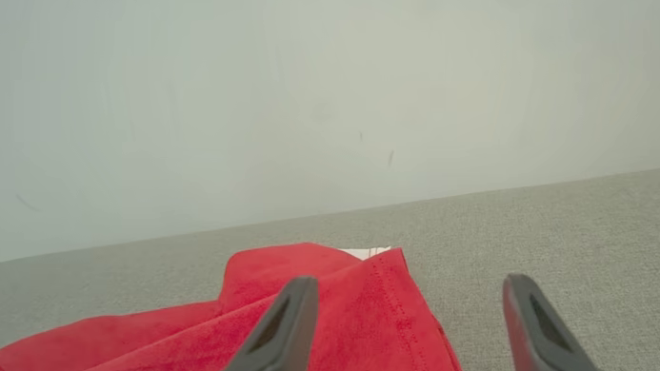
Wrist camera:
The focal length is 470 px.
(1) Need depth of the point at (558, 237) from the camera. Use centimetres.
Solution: It's 32.1cm away.
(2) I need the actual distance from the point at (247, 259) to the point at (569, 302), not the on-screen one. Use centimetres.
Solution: approx 19.9cm
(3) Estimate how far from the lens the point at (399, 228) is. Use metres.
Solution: I'd estimate 0.402m.
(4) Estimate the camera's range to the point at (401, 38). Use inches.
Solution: Depth: 22.1in.
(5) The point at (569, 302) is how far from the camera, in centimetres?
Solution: I'd say 25.0cm.
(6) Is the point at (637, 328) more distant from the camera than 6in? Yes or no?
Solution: yes
